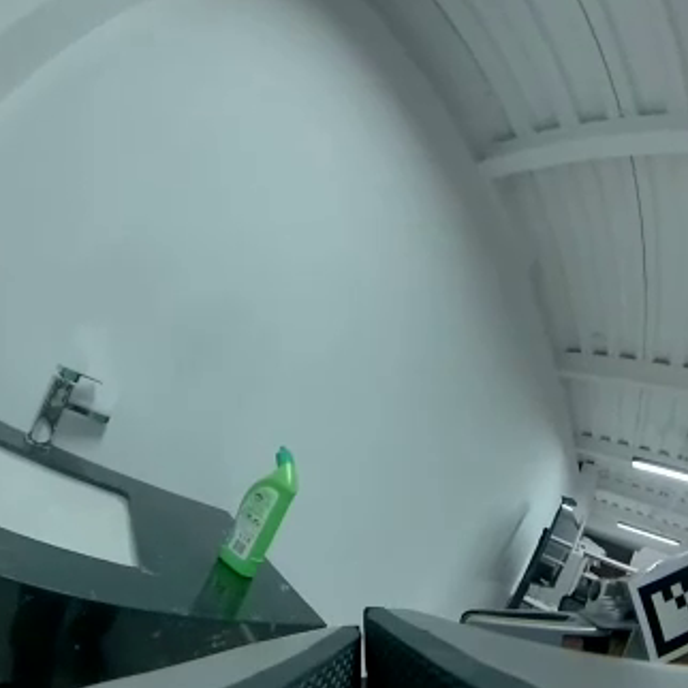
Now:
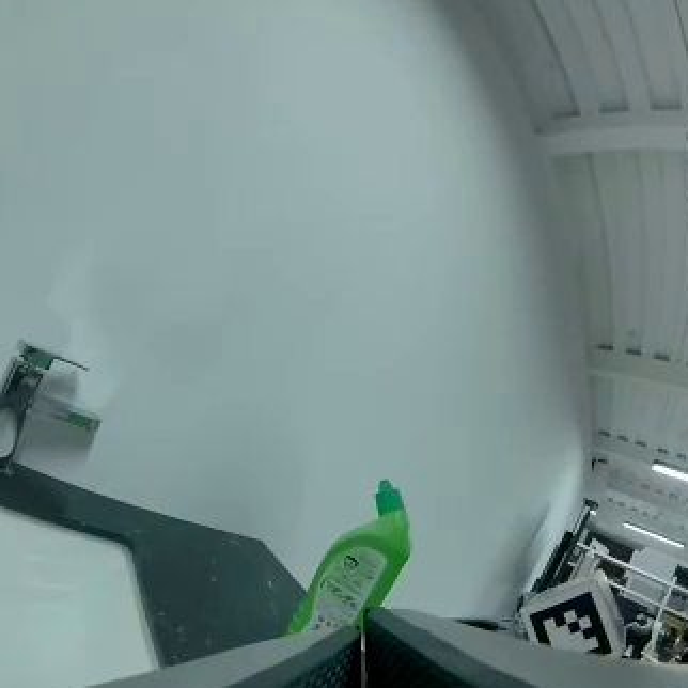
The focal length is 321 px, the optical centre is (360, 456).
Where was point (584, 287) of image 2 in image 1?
[544, 295]
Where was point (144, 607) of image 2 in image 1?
[131, 523]
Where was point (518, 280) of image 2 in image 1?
[460, 295]
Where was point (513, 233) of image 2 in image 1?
[452, 254]
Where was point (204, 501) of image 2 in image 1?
[183, 477]
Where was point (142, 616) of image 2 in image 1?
[128, 527]
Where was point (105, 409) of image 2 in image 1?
[113, 409]
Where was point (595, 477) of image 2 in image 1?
[583, 478]
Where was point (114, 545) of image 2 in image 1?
[116, 496]
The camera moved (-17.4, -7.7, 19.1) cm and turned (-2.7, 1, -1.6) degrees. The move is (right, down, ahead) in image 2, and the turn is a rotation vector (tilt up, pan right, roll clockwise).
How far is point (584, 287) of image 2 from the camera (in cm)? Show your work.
In image 1: (544, 295)
Lens distortion: too large to triangulate
Estimated depth: about 168.3 cm
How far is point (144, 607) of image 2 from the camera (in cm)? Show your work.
In image 1: (131, 523)
Lens distortion: too large to triangulate
Estimated depth: about 28.2 cm
